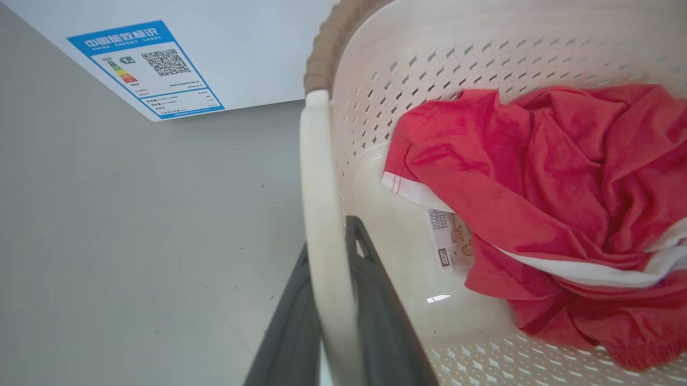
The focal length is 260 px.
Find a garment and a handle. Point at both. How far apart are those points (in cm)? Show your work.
Garment: at (554, 166), depth ≈ 18.8 cm
Handle: at (337, 39), depth ≈ 10.3 cm
Difference in the image plane ≈ 16.2 cm
Depth difference = 18.8 - 10.3 = 8.5 cm
Total distance = √(difference in the image plane² + depth difference²) = √(16.2² + 8.5²) = 18.3 cm
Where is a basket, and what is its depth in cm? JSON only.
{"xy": [404, 51], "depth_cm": 15.0}
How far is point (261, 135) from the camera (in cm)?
24.8
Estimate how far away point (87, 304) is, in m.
0.216
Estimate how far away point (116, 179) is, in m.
0.234
